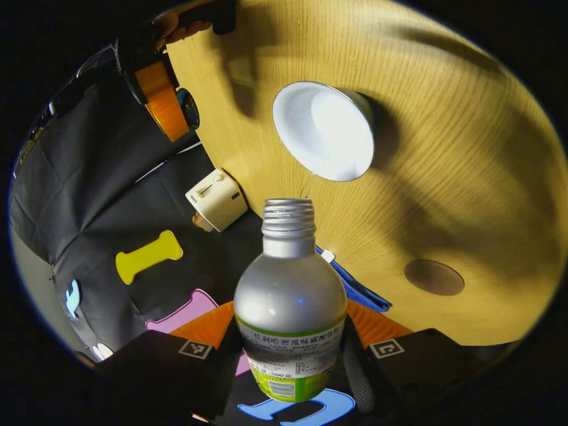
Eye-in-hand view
Query: Which has the larger depth value, the spot at <165, 191> or the spot at <210, 327>?
Result: the spot at <165, 191>
Query: 20 inches — is the round brown coaster near <433, 277> closer than that to the camera? Return a boolean.
Result: true
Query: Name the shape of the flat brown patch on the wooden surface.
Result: round or oval
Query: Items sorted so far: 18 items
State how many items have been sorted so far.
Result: 18 items have been sorted so far.
Query: Need the closer of the spot near <324, 130> and the spot at <395, 119> to the camera.
Result: the spot at <395, 119>
Query: I'd like the distance from the camera to the spot at <278, 117>. A rough figure will do.
Result: approximately 6 inches
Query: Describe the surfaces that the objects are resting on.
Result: The objects are on a light wood-grain surface and a black sheet beside it.
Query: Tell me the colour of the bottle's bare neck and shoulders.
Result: The bottle's neck and shoulders are silver.
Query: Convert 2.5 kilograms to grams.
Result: 2.5 kilograms is 2,500 grams.
